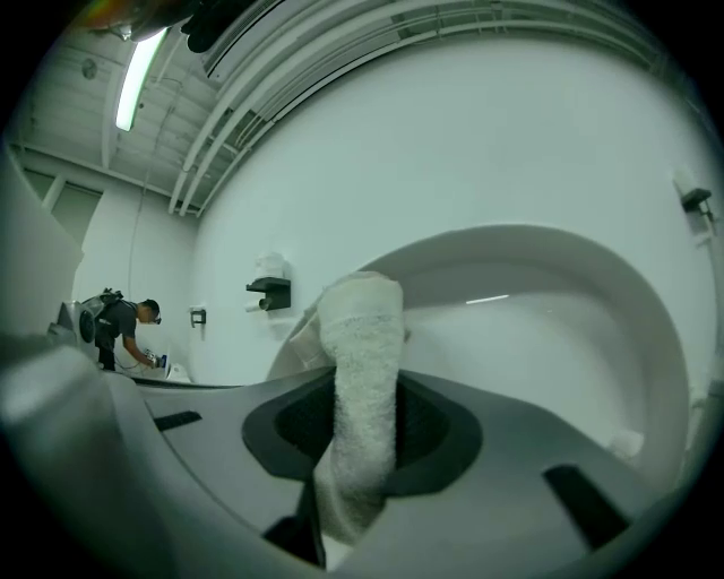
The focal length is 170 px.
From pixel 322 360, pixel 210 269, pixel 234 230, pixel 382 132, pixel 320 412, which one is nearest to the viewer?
pixel 320 412

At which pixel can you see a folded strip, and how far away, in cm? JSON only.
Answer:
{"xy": [363, 328], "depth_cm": 8.6}

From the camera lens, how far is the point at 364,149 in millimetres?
532

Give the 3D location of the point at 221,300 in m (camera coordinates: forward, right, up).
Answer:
(0.910, -0.901, -0.087)

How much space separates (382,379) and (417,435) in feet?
0.105

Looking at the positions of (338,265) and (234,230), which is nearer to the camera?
(338,265)

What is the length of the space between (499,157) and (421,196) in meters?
0.254

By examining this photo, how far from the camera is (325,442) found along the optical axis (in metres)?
0.074

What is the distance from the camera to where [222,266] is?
0.973 metres

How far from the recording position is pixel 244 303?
0.741m

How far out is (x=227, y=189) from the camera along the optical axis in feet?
4.276

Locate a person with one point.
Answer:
(118,328)

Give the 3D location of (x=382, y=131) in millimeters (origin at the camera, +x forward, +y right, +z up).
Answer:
(509, 76, 579)

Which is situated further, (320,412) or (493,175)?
(493,175)

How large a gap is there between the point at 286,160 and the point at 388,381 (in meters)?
1.132

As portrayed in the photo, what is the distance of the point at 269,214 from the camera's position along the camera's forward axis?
750 millimetres

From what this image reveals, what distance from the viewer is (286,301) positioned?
1.904 ft

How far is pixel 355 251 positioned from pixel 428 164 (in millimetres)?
333

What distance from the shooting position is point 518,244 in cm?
8.3
